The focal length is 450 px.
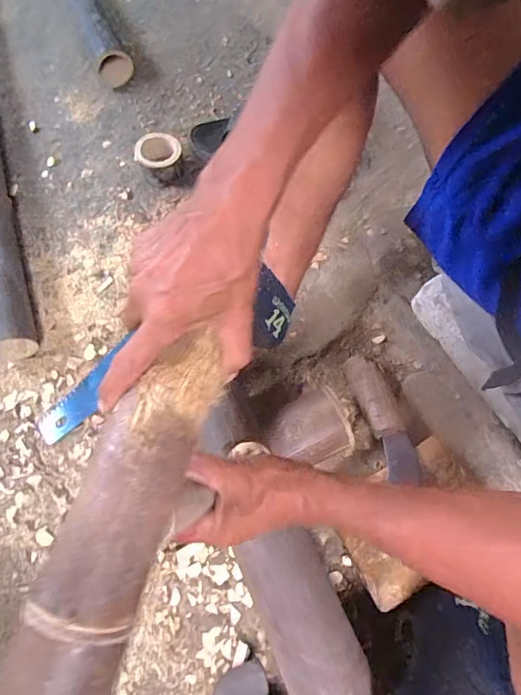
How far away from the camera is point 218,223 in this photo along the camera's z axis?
280 mm

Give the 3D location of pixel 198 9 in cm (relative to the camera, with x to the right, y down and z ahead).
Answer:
(-13.0, -71.0, 87.7)

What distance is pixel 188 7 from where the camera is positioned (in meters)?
0.884

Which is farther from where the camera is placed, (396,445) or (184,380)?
(396,445)

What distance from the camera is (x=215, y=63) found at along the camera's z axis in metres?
0.835

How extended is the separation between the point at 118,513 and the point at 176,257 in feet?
0.539

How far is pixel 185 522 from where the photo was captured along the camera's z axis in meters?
0.358

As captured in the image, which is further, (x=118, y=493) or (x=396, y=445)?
(x=396, y=445)

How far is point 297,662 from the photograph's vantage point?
440 mm

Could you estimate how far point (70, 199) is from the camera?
0.744 meters

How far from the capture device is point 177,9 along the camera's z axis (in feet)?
2.905

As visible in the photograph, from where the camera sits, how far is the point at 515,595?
0.278 meters

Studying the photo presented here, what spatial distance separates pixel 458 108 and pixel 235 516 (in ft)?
1.423

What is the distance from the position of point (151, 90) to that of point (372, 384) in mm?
683

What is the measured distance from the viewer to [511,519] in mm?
298

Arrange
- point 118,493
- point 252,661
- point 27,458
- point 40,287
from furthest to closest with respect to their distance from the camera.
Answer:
point 40,287 → point 27,458 → point 252,661 → point 118,493

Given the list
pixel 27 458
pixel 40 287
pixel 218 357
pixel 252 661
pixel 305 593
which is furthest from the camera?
pixel 40 287

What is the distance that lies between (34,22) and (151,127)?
415mm

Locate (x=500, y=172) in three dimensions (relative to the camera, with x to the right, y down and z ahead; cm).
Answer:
(21.4, -15.7, 39.5)

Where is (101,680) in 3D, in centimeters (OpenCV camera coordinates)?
(-9.3, 19.1, 27.5)

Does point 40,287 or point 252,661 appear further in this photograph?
point 40,287

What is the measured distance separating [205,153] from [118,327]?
0.335m

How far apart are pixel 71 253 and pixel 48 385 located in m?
0.216
